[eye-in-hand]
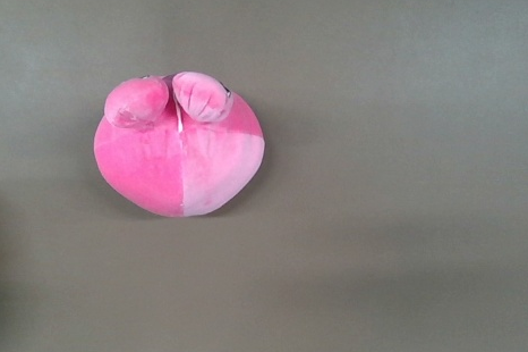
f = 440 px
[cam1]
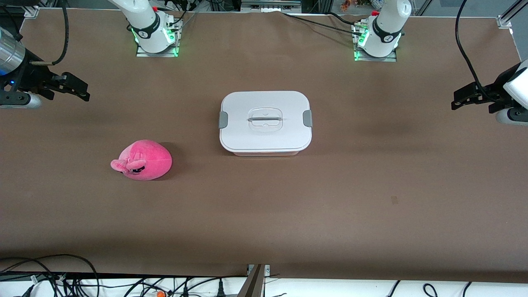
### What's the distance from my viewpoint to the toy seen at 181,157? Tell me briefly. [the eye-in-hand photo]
Looks like 0.420 m.

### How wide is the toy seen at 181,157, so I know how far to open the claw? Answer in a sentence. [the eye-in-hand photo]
I'd say 0.184 m.

